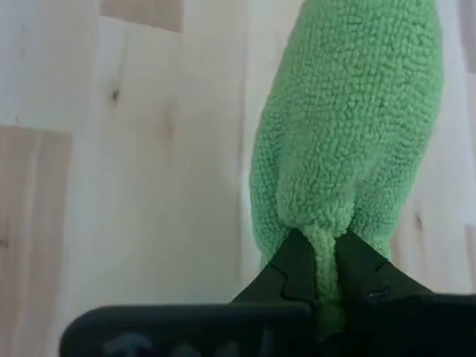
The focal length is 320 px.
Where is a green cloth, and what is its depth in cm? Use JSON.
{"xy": [353, 100], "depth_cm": 9.2}
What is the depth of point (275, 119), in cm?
10.6
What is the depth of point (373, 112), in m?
0.093
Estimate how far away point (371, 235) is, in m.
0.105
